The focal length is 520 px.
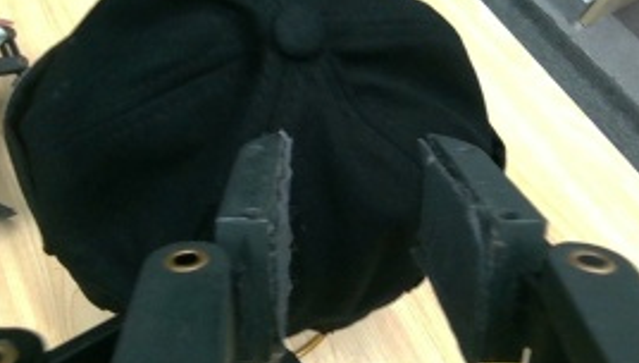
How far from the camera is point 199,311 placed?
0.061 metres

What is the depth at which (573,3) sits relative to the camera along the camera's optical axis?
1.454 meters

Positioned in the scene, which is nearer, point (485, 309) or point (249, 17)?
point (485, 309)

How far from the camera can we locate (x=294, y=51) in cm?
12.5

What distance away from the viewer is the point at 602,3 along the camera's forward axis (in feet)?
4.640

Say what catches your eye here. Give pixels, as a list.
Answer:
- cap (165,84)

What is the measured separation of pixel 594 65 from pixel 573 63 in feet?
0.178

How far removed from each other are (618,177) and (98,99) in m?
0.478

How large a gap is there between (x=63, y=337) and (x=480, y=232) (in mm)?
337

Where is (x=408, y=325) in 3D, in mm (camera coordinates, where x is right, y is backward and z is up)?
(64, -383, -104)

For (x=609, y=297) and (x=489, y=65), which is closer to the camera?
(x=609, y=297)

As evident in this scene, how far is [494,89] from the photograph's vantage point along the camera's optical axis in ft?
1.648

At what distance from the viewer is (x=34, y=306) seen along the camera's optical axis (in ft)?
1.128

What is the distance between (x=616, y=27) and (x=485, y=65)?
4.115 ft

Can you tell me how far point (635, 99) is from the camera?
54.25 inches

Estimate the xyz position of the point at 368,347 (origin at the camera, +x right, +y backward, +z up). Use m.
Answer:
(0.034, -0.371, -0.115)

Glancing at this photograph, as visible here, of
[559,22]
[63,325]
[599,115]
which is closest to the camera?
[63,325]

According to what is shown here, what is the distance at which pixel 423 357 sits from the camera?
0.375m
